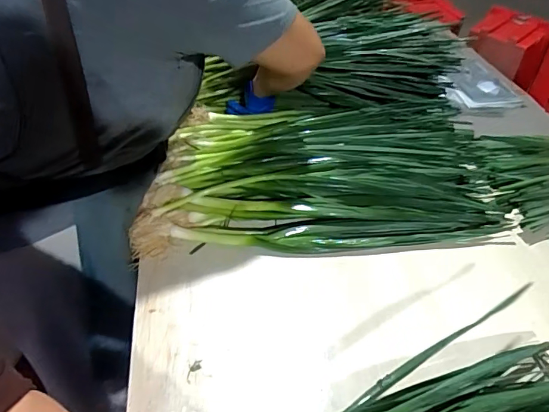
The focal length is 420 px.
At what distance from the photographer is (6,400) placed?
320 mm

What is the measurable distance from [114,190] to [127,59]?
0.682 feet

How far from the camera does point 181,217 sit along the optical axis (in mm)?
736

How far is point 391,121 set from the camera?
819 mm

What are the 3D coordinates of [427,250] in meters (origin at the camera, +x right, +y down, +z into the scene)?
(0.268, 0.076, 0.718)

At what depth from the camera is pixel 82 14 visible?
1.586 feet

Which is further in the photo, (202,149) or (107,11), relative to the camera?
(202,149)

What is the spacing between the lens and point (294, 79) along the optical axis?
68.3cm

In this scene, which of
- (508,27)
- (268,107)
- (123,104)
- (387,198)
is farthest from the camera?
(508,27)

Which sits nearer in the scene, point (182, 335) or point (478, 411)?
point (478, 411)

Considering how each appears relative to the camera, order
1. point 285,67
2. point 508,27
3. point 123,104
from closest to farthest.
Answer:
1. point 123,104
2. point 285,67
3. point 508,27

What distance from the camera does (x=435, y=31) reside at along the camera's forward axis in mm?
883

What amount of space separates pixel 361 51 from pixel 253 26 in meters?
0.344

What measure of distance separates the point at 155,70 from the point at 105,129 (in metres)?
0.103

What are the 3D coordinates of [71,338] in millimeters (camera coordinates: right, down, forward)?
(-335, 220, 768)

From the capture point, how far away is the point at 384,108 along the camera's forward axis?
2.703 feet

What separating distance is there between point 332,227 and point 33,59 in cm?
47.1

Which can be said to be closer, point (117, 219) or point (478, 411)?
point (478, 411)

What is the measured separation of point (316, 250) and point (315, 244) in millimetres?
11

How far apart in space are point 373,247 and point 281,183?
191 mm

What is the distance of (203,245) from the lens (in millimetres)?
707

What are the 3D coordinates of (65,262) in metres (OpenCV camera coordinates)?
(-0.301, 0.081, 0.664)

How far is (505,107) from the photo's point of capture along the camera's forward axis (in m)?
1.170
